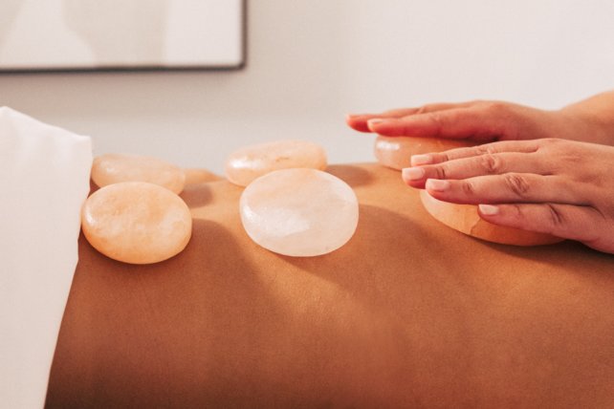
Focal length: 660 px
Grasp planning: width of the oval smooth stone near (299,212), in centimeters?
8.2 centimeters
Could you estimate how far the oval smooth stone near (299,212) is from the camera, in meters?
Close to 0.456 meters.
